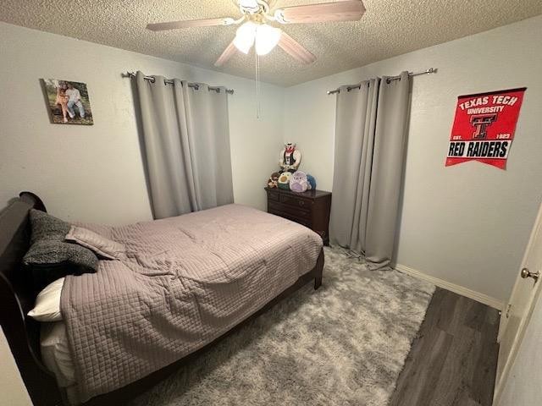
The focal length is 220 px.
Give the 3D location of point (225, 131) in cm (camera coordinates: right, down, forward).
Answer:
(-58, -91, 279)

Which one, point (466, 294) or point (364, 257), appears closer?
point (466, 294)

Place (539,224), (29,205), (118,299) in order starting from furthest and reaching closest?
(29,205), (539,224), (118,299)

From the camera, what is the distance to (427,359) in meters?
1.46

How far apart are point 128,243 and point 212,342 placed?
1.02m

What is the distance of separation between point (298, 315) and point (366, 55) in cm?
255

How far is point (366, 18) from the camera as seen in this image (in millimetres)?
1549

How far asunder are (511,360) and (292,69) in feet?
9.50

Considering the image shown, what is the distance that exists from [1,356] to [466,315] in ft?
8.98

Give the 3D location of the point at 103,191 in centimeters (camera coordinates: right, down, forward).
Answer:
(-165, -11, 215)

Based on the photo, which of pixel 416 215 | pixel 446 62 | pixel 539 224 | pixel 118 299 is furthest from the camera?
pixel 416 215

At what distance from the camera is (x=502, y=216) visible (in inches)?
71.3

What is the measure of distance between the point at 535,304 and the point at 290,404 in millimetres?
1261

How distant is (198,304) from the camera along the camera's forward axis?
1.29 m

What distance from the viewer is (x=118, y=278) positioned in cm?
122

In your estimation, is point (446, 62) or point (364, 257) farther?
point (364, 257)

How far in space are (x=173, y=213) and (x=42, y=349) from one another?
167 centimetres

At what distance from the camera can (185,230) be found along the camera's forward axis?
1.99m

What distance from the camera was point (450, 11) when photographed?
1456 mm

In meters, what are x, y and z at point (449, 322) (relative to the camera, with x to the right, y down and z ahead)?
(1.43, 0.96, 1.75)

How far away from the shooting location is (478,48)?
1.75 meters

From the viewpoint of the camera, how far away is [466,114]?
6.12 feet

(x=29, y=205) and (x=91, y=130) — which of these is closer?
(x=29, y=205)
